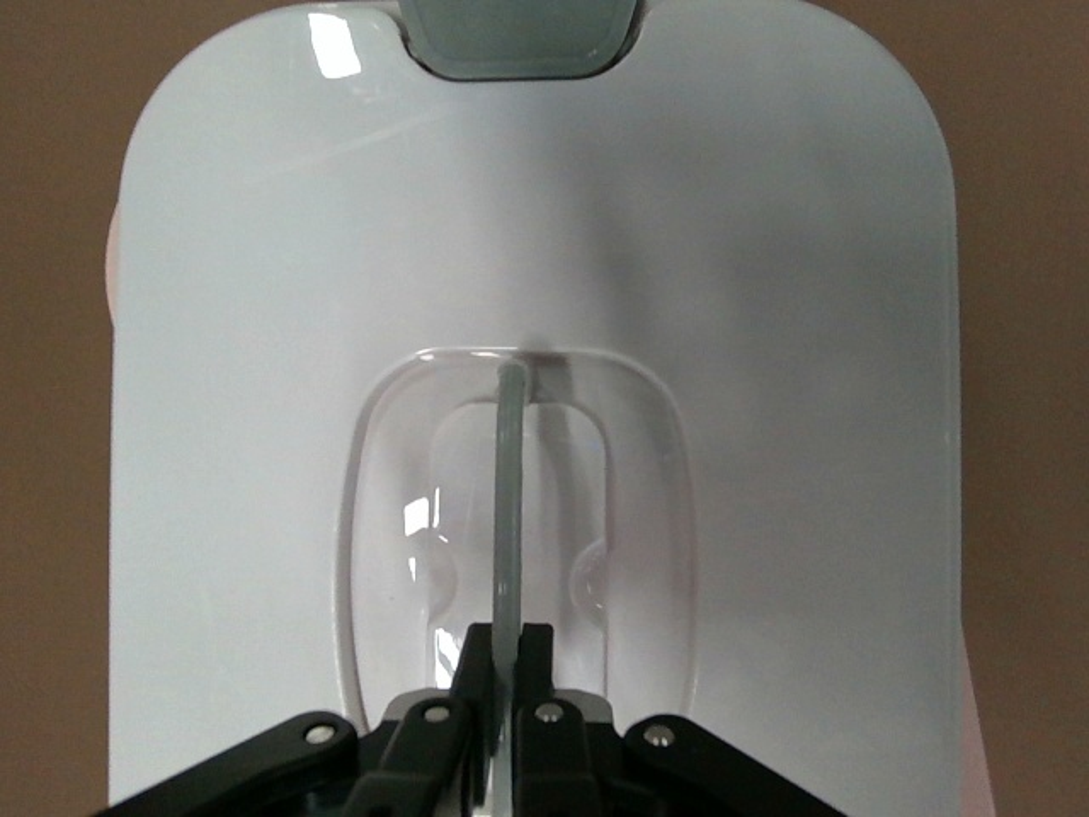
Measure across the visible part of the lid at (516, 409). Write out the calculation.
Actual size: about 27.3 cm
Endpoints: (113, 410), (959, 408)
Apparent size = sqrt((959 - 113)^2 + (410 - 408)^2) = 846 px
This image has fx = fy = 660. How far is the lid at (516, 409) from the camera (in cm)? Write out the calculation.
Depth = focal length * actual size / apparent size = 660 * 27.3 / 846 = 21.3 cm
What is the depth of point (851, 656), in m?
0.199
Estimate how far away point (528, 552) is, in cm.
20.6
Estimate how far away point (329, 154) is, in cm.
21.1
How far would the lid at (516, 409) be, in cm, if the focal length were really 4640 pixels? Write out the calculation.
Depth = focal length * actual size / apparent size = 4640 * 27.3 / 846 = 149.7 cm
